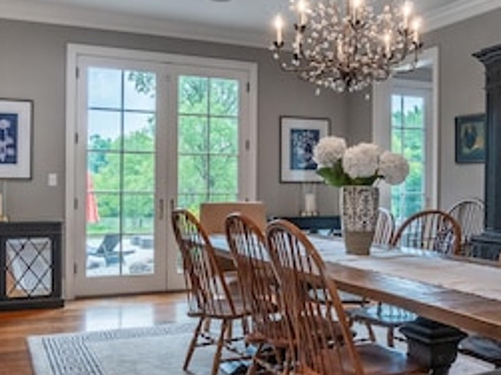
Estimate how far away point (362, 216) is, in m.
3.049
